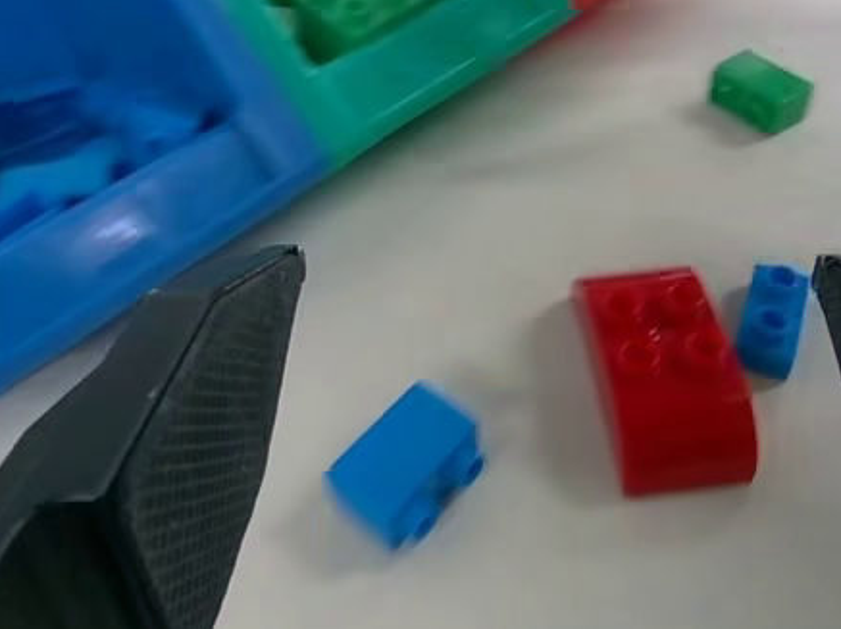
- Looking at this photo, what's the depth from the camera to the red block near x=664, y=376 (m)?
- The depth is 0.180 m.
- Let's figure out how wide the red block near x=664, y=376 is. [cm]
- It measures about 3.3 cm.
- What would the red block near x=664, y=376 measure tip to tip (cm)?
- That's around 5.6 cm.
